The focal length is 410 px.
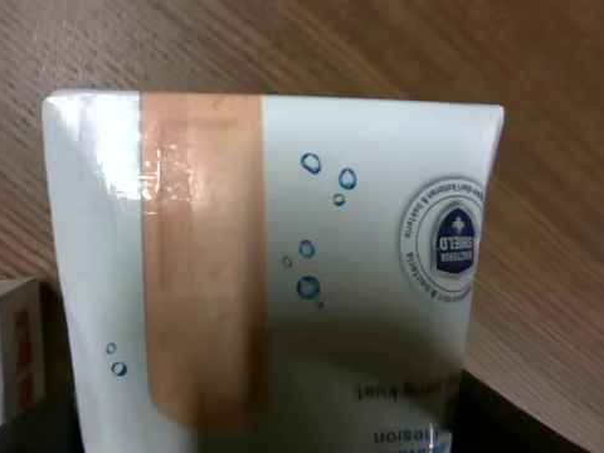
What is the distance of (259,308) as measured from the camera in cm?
6.9

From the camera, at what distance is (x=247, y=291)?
6.9 cm

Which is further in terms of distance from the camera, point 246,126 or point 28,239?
point 28,239

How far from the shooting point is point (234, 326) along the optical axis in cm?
6.9

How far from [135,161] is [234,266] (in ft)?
0.08

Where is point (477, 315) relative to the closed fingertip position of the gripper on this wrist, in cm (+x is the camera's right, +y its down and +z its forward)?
(6.4, -0.4, 4.3)

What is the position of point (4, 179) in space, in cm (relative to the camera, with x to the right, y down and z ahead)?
(-7.7, -1.2, 10.1)

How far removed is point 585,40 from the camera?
14.3 cm

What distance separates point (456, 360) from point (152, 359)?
54 millimetres

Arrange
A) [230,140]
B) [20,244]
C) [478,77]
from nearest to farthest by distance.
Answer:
[230,140], [20,244], [478,77]

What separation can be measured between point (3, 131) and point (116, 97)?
0.06m

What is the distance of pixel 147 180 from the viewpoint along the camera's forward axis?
0.219 ft

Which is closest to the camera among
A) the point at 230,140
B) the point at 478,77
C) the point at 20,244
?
the point at 230,140

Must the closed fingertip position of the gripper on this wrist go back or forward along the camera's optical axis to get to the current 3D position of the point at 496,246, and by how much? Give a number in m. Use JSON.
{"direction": "forward", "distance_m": 0.044}

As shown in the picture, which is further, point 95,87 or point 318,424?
point 95,87

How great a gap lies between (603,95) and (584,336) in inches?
3.35

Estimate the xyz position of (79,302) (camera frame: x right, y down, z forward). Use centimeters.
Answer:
(-3.8, 1.3, 6.7)

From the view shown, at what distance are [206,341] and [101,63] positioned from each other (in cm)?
8.3

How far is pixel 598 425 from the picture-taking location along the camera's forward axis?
0.501 feet

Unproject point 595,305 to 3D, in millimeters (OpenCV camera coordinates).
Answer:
(105, 28, 150)

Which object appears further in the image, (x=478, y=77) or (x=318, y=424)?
(x=478, y=77)

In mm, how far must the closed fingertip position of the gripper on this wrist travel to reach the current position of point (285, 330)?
30

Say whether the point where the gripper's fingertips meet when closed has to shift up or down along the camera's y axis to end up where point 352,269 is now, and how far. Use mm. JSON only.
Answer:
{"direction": "up", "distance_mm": 26}

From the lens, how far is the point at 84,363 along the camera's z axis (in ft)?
0.23

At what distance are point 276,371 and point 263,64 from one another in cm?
8.5

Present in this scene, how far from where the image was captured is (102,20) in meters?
0.11

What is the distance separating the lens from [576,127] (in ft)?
0.47
